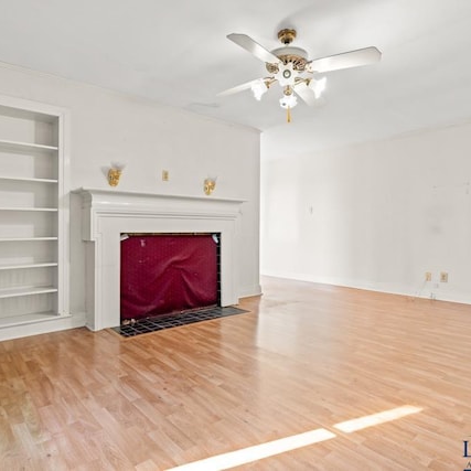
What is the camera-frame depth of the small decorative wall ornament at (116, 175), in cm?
378.5
